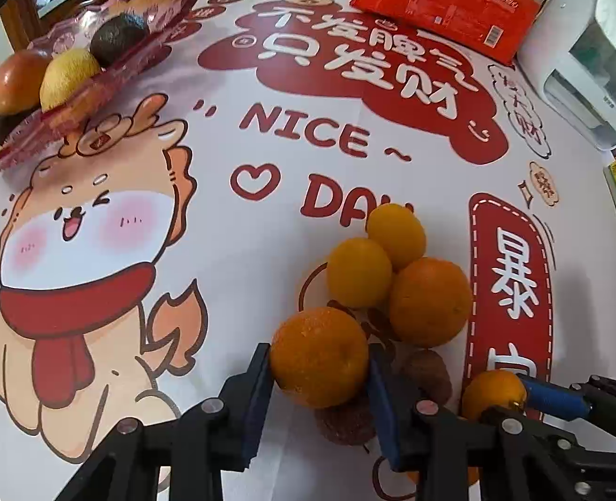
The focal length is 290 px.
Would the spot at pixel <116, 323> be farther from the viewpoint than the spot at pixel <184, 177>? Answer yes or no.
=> no
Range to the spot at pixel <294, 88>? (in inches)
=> 8.4
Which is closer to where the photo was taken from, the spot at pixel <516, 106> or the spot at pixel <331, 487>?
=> spot at pixel <331, 487>
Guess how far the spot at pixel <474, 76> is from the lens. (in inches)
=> 11.4
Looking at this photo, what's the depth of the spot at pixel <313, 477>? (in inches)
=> 4.5
